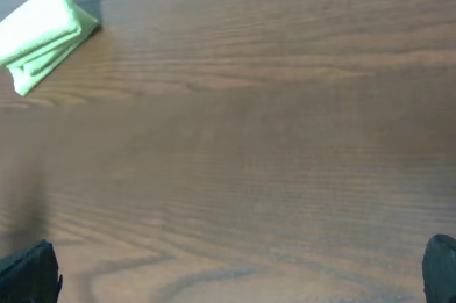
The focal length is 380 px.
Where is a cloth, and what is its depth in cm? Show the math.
Pixel: (35, 37)
Opposite edges: (4, 66), (72, 3)
Apparent span = √((72 - 4)² + (66 - 3)²) = 93 px
Actual span ≈ 15.8 cm
Distance = focal length × actual span / apparent span = 380 × 15.8 / 93 = 64.6 cm
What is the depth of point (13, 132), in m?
0.577
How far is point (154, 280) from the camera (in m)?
0.338
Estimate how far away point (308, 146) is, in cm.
33.0
